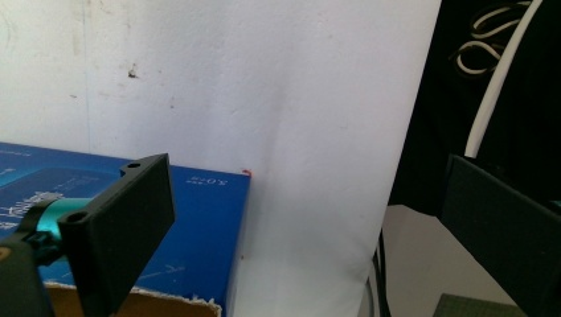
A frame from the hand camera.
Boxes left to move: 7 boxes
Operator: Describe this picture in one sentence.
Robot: Between two dark gripper fingers, a blue box with white printing and a torn brown edge sits against a scuffed white surface, with a pale cable in a dark area on the right.
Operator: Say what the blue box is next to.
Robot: The blue box is next to a white, marked surface.
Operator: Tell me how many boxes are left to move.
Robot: There are 7 boxes left to move.
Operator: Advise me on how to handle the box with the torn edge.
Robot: Grip it gently, avoiding the torn edge.
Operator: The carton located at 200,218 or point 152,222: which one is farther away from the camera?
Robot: the carton located at 200,218
